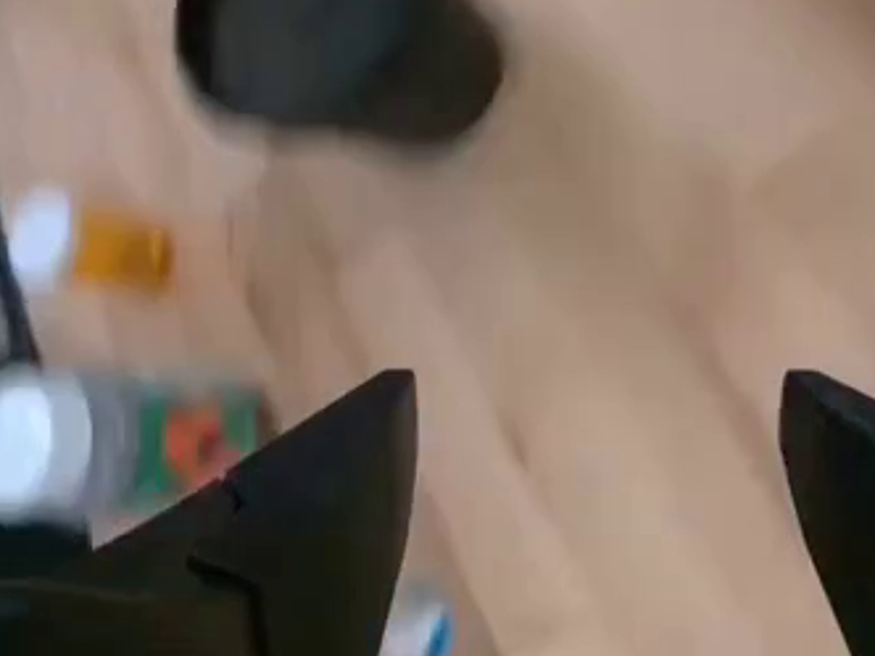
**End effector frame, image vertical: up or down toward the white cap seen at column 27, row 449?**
I'd say down.

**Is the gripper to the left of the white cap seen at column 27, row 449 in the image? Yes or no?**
No.

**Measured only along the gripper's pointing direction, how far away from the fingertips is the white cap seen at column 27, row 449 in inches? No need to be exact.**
Approximately 7 inches.

